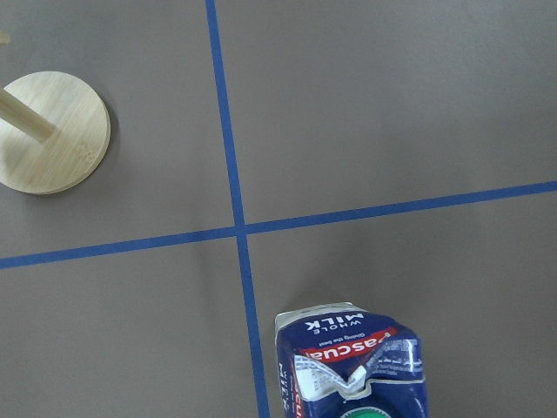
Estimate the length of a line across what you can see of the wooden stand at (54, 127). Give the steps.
Actual size ≈ 12.5 cm
Opposite edges: (54, 71), (54, 192)
Apparent size = 192 - 71 = 121 px
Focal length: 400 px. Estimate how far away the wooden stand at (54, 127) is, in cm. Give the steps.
Distance from the camera = focal length * actual size / apparent size = 400 * 12.5 / 121 = 41.3 cm
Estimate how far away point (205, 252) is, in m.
0.394
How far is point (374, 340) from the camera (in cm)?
22.2
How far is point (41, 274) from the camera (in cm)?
38.9
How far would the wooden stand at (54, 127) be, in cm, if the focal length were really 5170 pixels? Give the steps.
Distance from the camera = focal length * actual size / apparent size = 5170 * 12.5 / 121 = 534.1 cm
